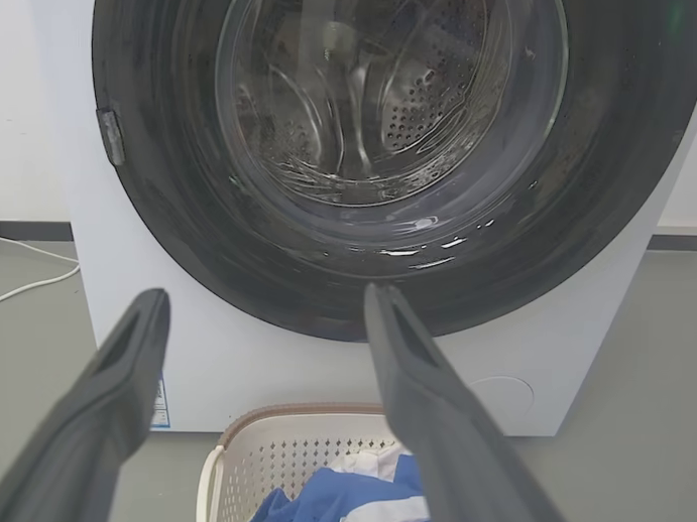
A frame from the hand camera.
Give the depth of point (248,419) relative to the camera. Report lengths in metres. About 0.53 m.
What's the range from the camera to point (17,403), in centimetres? About 70 cm.
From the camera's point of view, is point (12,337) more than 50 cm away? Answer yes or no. yes
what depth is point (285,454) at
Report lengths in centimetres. 58 cm or so.
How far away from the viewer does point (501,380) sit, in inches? Around 26 in.
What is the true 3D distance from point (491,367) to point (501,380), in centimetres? 3 cm
